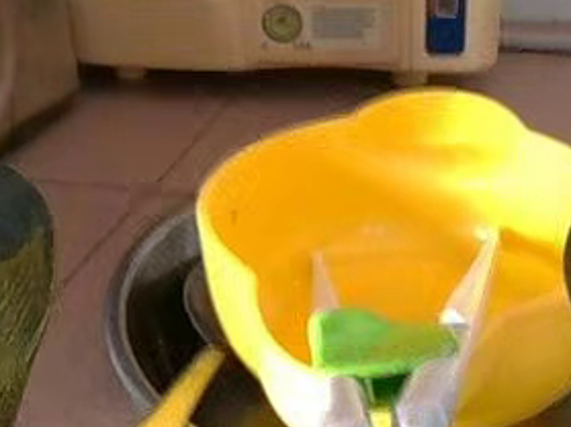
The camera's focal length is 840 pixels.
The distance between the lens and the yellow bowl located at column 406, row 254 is 263 millimetres.
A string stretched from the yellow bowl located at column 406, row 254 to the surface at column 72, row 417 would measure 112 millimetres.
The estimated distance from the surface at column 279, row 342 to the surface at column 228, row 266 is 26 millimetres.
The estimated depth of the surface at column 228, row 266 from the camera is 188 millimetres.
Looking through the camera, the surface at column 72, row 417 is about 228 millimetres away.
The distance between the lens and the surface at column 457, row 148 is 263 millimetres.
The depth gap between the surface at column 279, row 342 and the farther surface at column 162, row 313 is 60 millimetres.
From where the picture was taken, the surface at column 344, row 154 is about 262 millimetres away.
